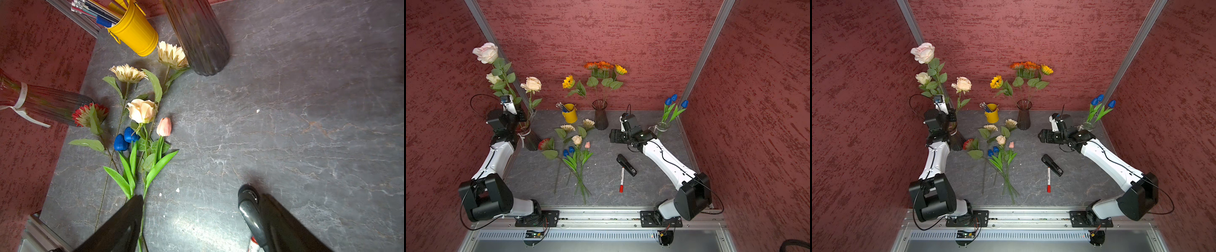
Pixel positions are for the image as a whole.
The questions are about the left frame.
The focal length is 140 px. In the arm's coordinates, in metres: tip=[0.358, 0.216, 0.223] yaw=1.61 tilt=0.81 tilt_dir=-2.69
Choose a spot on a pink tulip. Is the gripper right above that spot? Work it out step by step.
Pink tulip: pixel (164, 126)
Going straight down, the gripper lands at: (240, 178)
Error right in the picture ≈ -0.164 m
Error up in the picture ≈ 0.105 m
Picture right, in the arm's axes = (cos(yaw), sin(yaw)) = (cos(1.61), sin(1.61)) = (-0.039, 0.999)
Picture up, in the arm's axes = (-sin(yaw), cos(yaw)) = (-0.999, -0.039)
Move = error right × picture right + error up × picture up = -0.164 × (-0.039, 0.999) + 0.105 × (-0.999, -0.039) = (-0.098, -0.168) m
Goal = tip + move = (0.358, 0.216) + (-0.098, -0.168) = (0.260, 0.048) m
Distance to move = √((-0.098)² + (-0.168)²) = 0.194 m
Lined up (within 0.02 m)? 0.194 ≥ 0.02, so no
